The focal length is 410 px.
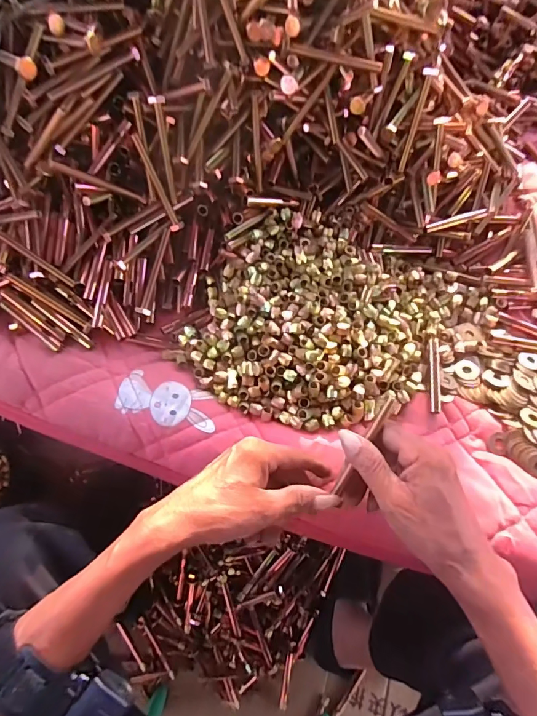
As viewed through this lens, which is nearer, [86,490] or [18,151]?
[18,151]

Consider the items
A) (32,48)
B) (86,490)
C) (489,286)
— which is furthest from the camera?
(86,490)

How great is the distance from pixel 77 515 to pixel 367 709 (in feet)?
2.102

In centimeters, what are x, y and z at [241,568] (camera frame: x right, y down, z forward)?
(-4.7, 35.9, 69.6)

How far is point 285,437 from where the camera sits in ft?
1.384

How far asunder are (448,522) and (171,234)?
403mm

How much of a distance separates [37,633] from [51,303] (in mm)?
323

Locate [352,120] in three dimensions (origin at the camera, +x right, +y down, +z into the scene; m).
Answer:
(0.102, -0.291, 0.513)

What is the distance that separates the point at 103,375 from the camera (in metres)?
0.446

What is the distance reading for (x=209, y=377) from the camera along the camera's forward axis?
44.5 cm

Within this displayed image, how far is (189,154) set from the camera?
0.458 metres

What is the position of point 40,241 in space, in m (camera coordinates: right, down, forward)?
(-0.261, -0.133, 0.458)

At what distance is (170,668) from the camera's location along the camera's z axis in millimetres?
694

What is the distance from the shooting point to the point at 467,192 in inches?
21.58

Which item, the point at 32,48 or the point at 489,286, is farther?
the point at 489,286

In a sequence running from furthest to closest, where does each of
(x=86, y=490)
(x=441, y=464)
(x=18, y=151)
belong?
(x=86, y=490)
(x=18, y=151)
(x=441, y=464)

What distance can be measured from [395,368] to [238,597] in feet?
1.631

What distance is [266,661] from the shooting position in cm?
68.3

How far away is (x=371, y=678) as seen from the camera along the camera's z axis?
2.433 feet

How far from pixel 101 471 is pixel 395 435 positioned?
700mm

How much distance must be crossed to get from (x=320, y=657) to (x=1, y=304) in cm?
70.9

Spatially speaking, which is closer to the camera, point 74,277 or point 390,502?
point 390,502

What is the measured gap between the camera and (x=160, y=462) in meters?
0.431
